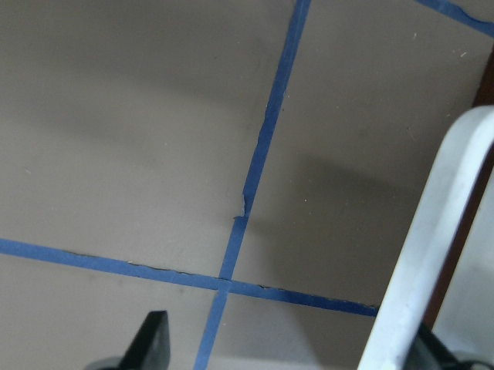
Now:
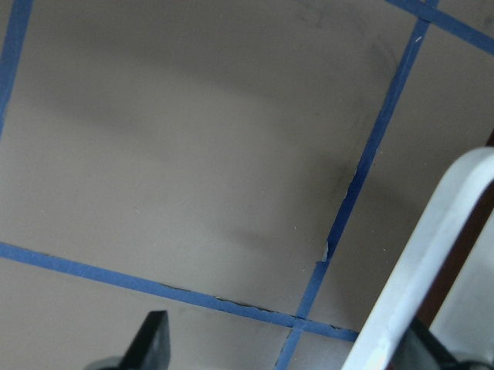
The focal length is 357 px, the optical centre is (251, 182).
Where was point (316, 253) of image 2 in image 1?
[233, 208]
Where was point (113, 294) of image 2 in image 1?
[13, 266]
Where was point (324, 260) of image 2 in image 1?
[242, 214]
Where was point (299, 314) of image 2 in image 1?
[223, 275]
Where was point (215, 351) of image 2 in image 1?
[135, 321]
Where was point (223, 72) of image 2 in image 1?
[107, 17]
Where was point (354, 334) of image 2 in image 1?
[286, 293]
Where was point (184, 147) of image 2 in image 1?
[73, 100]
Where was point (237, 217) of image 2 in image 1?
[141, 173]
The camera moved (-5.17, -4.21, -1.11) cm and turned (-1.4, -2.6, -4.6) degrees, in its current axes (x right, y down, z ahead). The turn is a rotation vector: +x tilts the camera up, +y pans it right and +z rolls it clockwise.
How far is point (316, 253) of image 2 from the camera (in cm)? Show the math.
In image 1: (233, 208)
Lens distortion: small
With the camera's turn undone = (233, 208) rotated by (1.4, 2.6, 4.6) degrees = (248, 198)
Disparity in x = 248 - 316 = -68 px
Pixels from centre = 248 - 251 = -3 px
Depth = (focal length × move right - pixels from centre × move ahead) / disparity = (357 × (-5.17) - (-3) × (-1.11)) / (-68) = (-1845.69 - 3.33) / (-68) = -1849.02 / (-68) = 27.2 cm
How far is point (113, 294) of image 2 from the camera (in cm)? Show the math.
In image 1: (13, 266)
Lens distortion: small
With the camera's turn undone = (13, 266) rotated by (1.4, 2.6, 4.6) degrees = (31, 237)
Disparity in x = 31 - 113 = -82 px
Pixels from centre = 31 - 251 = -220 px
Depth = (focal length × move right - pixels from centre × move ahead) / disparity = (357 × (-5.17) - (-220) × (-1.11)) / (-82) = (-1845.69 - 244.2) / (-82) = -2089.89 / (-82) = 25.5 cm
